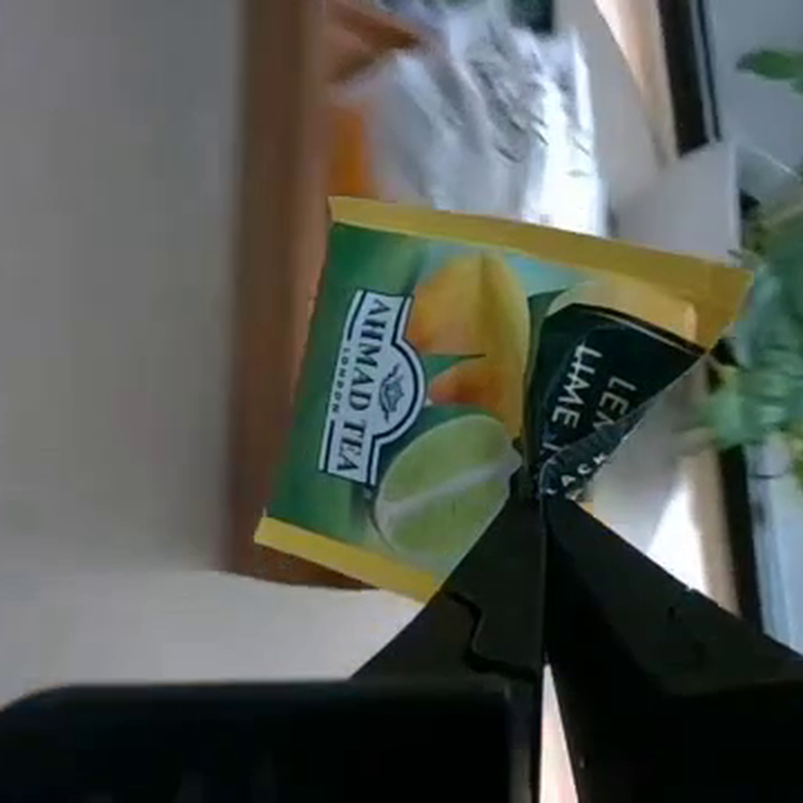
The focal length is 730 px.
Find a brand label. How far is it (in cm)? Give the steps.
Pixel: (375, 391)
Edge pixels: (359, 481), (396, 298)
Span in pixels = √((396 - 359)² + (481 - 298)²) = 187 px
Real span ≈ 3.2 cm
Depth = focal length · real span / span in pixels = 730 · 3.2 / 187 = 12.5 cm
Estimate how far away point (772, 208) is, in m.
0.297
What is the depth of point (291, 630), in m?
0.220
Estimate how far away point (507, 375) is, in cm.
11.9
